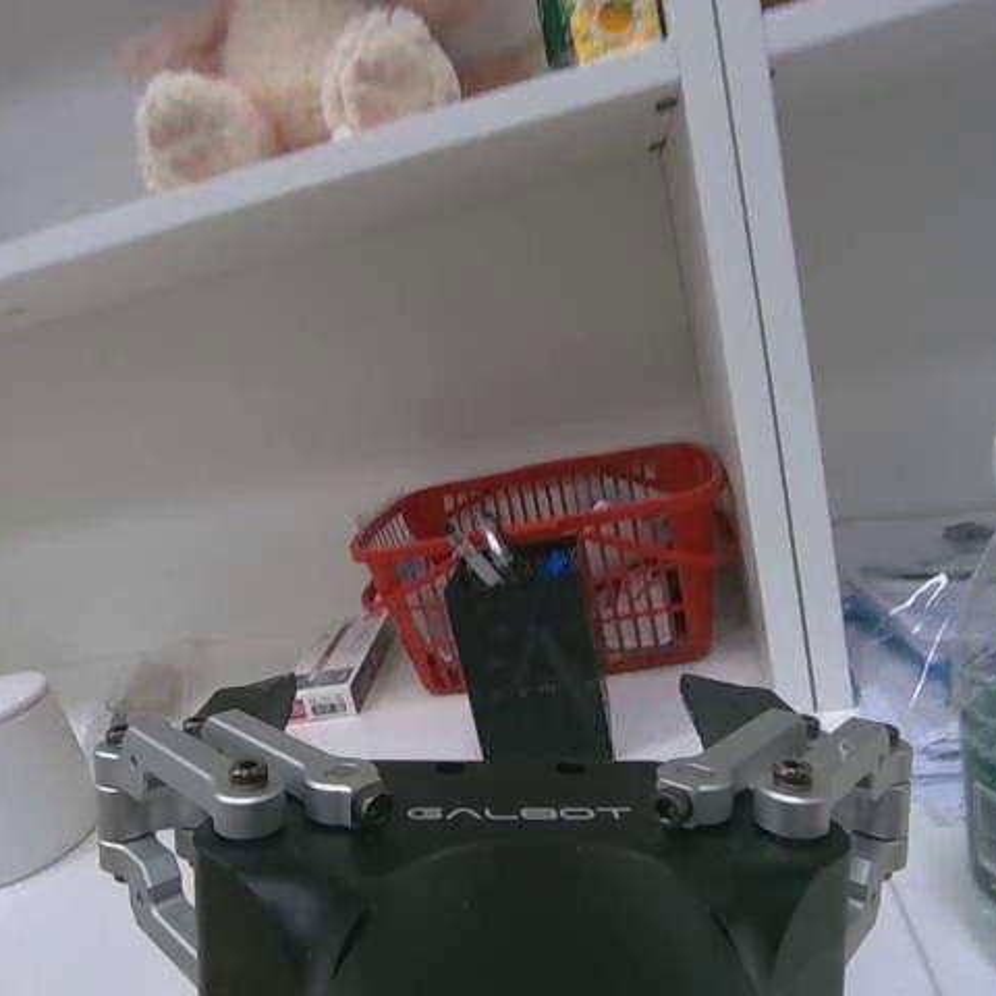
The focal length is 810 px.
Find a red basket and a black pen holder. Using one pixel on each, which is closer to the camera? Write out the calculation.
Red basket: at (596, 542), depth ≈ 47.7 cm
Black pen holder: at (526, 633), depth ≈ 41.5 cm
Compare the depths: 41.5 < 47.7
Closer: black pen holder
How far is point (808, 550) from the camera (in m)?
0.399
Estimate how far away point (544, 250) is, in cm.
62.0
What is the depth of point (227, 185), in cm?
41.9
